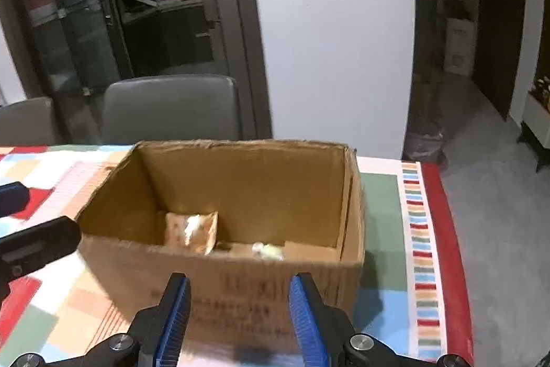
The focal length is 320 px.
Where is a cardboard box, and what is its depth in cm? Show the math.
Location: (294, 196)
Opposite edges: (217, 344), (223, 142)
Apparent size = √((223 − 217)² + (344 − 142)²) = 202 px
Real size ≈ 20.5 cm
Depth = focal length × real size ÷ apparent size = 320 × 20.5 ÷ 202 = 32.5 cm
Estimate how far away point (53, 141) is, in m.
0.79
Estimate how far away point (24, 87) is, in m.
1.67
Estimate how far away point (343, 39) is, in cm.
107.9
